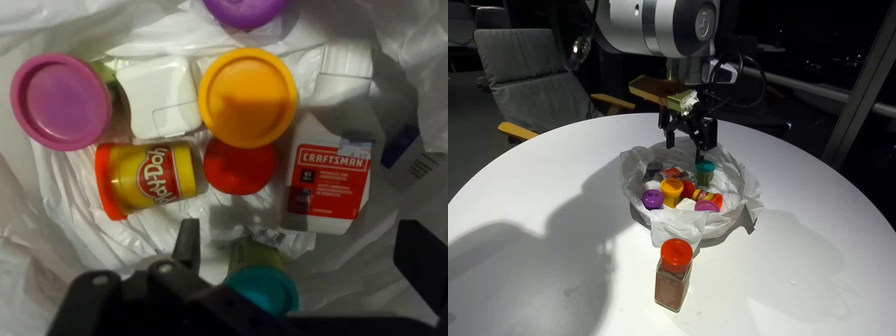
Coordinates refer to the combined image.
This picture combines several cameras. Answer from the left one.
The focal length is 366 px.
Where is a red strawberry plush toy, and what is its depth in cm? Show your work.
Location: (240, 171)
Opposite edges: (203, 164), (275, 171)
Size in pixels = √((275 − 203)² + (171 − 164)²) = 72 px
Actual size ≈ 4.4 cm
Depth = focal length × actual size / size in pixels = 366 × 4.4 / 72 = 22.4 cm
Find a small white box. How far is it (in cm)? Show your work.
Location: (162, 97)
Opposite edges: (153, 58), (166, 137)
Size in pixels = √((166 − 153)² + (137 − 58)²) = 80 px
Actual size ≈ 4.5 cm
Depth = focal length × actual size / size in pixels = 366 × 4.5 / 80 = 20.6 cm
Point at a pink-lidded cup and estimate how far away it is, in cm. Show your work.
Location: (61, 102)
Opposite edges: (10, 102), (111, 102)
Size in pixels = 111 − 10 = 101 px
Actual size ≈ 5.1 cm
Depth = focal length × actual size / size in pixels = 366 × 5.1 / 101 = 18.5 cm
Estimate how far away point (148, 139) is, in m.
0.224
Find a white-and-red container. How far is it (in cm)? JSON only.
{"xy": [328, 182], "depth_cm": 22.1}
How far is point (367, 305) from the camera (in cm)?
21.7
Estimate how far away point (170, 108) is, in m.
0.215
